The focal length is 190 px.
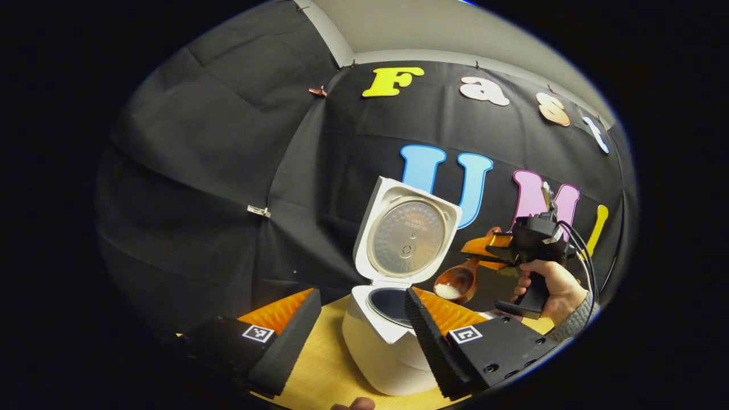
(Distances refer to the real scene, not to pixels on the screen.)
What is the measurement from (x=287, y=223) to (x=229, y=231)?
0.246m

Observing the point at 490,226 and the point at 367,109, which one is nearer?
the point at 490,226

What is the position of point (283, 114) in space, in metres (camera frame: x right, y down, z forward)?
(-0.346, -0.460, 0.629)

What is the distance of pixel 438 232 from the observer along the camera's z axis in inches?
17.18

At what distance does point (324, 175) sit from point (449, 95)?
70.9 cm

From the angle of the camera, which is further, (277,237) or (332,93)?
(332,93)

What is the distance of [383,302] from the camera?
290 mm

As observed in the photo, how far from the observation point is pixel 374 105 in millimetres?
729

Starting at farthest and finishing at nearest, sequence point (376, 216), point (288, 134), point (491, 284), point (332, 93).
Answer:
point (332, 93) > point (288, 134) > point (491, 284) > point (376, 216)

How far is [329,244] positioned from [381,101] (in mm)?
779

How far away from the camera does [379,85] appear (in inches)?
29.35

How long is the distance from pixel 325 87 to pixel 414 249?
1.057 meters

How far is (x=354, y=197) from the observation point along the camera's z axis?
2.270 ft

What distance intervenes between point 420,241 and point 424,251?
0.038 meters

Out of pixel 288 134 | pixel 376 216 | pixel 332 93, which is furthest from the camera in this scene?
pixel 332 93

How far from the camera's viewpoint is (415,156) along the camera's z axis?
2.041ft

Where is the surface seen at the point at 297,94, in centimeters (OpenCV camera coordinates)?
(-32.0, -61.1, 66.0)

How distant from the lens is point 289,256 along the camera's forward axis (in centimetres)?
68.0

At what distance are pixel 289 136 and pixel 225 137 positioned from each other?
0.312 meters

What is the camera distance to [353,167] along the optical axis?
2.329 feet

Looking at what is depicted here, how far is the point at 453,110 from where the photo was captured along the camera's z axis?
1.955 feet

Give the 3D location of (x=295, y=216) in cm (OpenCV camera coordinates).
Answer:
(-28.3, 3.8, 70.6)

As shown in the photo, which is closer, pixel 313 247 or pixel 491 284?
pixel 491 284
